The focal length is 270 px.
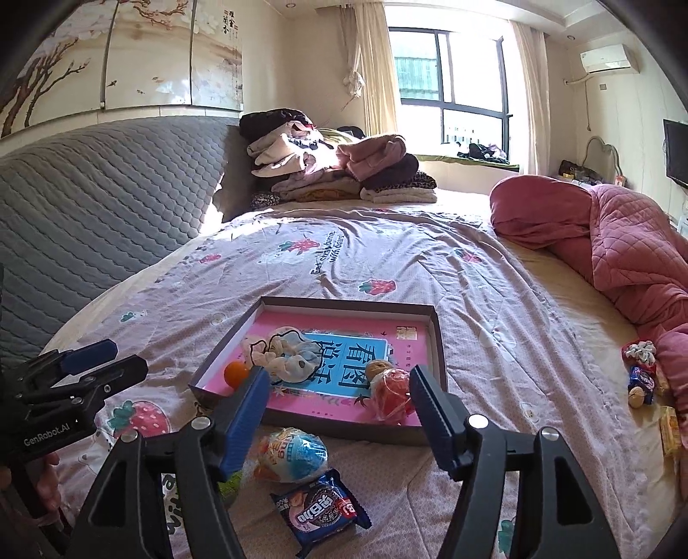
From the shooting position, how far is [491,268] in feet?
1.816

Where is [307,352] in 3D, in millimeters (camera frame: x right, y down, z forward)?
(-44, 66, 334)

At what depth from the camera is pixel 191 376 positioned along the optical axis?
33.1cm

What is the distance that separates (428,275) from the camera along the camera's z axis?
1.796 feet

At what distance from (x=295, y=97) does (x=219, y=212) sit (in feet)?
6.839

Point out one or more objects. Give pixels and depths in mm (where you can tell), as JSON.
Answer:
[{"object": "pink quilt", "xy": [624, 241]}, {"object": "dark blue biscuit packet", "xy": [320, 508], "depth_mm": 168}, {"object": "blue-and-white wrapped ball sweet", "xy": [290, 454], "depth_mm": 184}]

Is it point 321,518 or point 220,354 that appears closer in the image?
point 321,518

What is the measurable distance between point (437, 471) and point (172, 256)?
928mm

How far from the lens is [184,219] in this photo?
912mm

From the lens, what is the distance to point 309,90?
2.134m

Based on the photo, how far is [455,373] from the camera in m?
0.315

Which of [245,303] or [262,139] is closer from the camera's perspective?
[245,303]

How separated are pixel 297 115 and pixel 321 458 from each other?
163.1cm

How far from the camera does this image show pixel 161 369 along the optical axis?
1.115ft

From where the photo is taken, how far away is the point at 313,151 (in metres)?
1.290

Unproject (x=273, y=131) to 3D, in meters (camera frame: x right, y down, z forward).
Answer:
(-0.383, -0.953, 1.229)

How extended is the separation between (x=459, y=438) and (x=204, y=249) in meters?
0.870

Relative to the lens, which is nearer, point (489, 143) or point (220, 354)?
point (220, 354)
